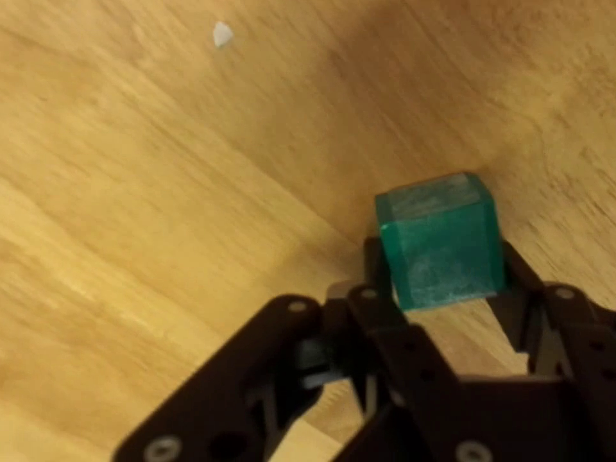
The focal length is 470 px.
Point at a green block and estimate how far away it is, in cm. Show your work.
Location: (447, 250)
Endpoints: (429, 180), (454, 303)
Size in pixels = sqrt((454 - 429)^2 + (303 - 180)^2) = 126 px
Physical size ≈ 4.1 cm
Distance from the camera = focal length * physical size / size in pixels = 470 * 4.1 / 126 = 15.3 cm
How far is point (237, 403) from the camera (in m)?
0.086
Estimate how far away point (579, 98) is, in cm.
14.9
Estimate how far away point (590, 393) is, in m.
0.082
